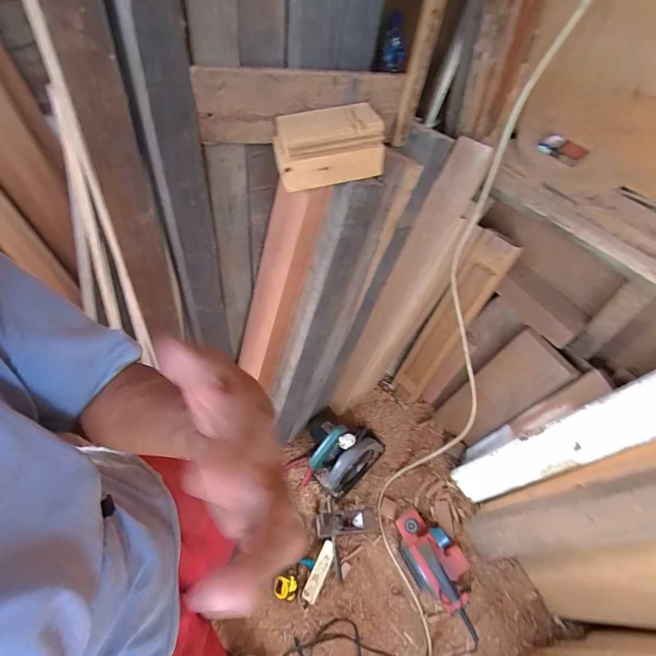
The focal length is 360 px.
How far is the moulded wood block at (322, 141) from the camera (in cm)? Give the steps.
Opposite edges: (274, 156), (384, 137)
True span ≈ 19.9 cm
Apparent span = √((384 - 274)² + (156 - 137)²) = 112 px
Distance from the camera = focal length × true span / apparent span = 360 × 19.9 / 112 = 64.0 cm
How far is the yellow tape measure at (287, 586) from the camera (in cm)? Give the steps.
Opposite edges: (285, 575), (285, 601)
True span ≈ 7.5 cm
Apparent span = 601 - 575 = 26 px
Distance from the camera = focal length × true span / apparent span = 360 × 7.5 / 26 = 103.8 cm
